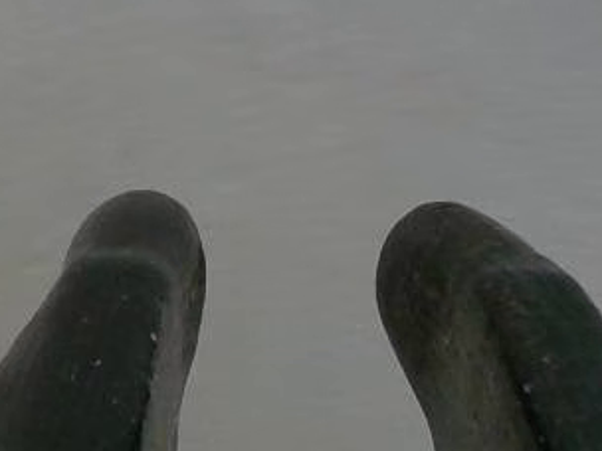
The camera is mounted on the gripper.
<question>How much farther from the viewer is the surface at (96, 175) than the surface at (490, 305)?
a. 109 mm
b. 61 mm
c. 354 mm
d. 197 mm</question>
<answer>d.</answer>
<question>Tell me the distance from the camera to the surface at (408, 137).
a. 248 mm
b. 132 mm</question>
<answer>a.</answer>
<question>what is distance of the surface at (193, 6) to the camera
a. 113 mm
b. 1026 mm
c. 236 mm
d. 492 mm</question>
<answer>c.</answer>
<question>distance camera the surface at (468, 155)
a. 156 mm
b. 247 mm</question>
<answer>b.</answer>
